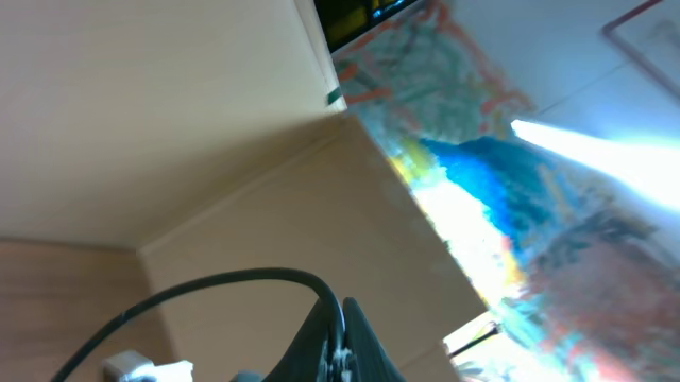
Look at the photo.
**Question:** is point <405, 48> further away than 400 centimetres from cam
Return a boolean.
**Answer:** False

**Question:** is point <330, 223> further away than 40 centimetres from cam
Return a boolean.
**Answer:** True

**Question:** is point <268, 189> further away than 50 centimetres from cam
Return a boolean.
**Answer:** True

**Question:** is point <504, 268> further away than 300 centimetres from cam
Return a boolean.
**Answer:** False

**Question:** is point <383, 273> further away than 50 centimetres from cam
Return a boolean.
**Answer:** True

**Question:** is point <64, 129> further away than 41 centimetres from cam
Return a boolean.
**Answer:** True

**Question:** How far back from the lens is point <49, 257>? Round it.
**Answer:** 76 centimetres.

